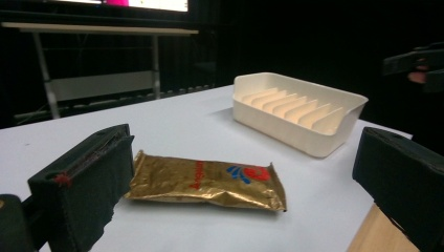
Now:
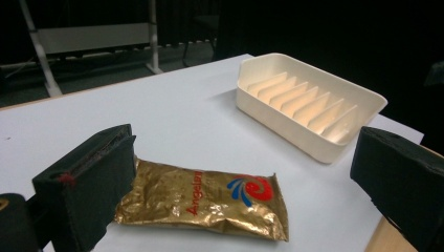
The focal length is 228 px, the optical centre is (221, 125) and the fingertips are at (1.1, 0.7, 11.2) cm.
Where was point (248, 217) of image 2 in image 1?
[247, 191]
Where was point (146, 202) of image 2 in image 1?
[152, 183]
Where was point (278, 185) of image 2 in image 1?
[274, 171]
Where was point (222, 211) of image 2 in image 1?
[222, 186]
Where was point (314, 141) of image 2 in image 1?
[306, 136]
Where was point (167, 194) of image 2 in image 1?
[171, 175]
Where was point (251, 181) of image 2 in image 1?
[249, 167]
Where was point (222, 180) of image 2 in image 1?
[222, 166]
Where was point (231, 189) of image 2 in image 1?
[231, 172]
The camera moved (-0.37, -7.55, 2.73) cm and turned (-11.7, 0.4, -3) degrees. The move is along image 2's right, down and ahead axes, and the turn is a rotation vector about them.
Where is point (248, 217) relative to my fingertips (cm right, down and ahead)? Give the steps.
Same point in image 1: (247, 191)
Lens distortion: small
With the camera's turn undone = (247, 191) rotated by (11.7, -0.4, 3) degrees = (242, 144)
Parallax in y = 144 - 217 = -73 px
Pixels from centre = 144 - 125 = 19 px
Depth = (focal length · move down - pixels from centre · move ahead) / parallax = (228 · (-7.55) - 19 · 2.73) / (-73) = (-1721.4 - 51.87) / (-73) = -1773.27 / (-73) = 24.3 cm
Right of the camera = (x - centre x) · depth / focal length = (248 - 221) · 24.3 / 228 = 2.9 cm
Down from the camera = (y - centre y) · depth / focal length = (217 - 125) · 24.3 / 228 = 9.8 cm
Offset = (right, down, depth) - fingertips = (2.9, 9.8, 24.3) - (1.1, 0.7, 11.2) = (1.8, 9.1, 13.1) cm
Between the fingers? no
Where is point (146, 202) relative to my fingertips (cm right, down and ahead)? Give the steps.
Same point in image 1: (152, 183)
Lens distortion: small
With the camera's turn undone = (152, 183) rotated by (11.7, -0.4, 3) degrees = (151, 132)
Parallax in y = 132 - 202 = -70 px
Pixels from centre = 132 - 125 = 7 px
Depth = (focal length · move down - pixels from centre · move ahead) / parallax = (228 · (-7.55) - 7 · 2.73) / (-70) = (-1721.4 - 19.11) / (-70) = -1740.51 / (-70) = 24.9 cm
Right of the camera = (x - centre x) · depth / focal length = (146 - 221) · 24.9 / 228 = -8.2 cm
Down from the camera = (y - centre y) · depth / focal length = (202 - 125) · 24.9 / 228 = 8.4 cm
Offset = (right, down, depth) - fingertips = (-8.2, 8.4, 24.9) - (1.1, 0.7, 11.2) = (-9.3, 7.7, 13.7) cm
Between the fingers? no
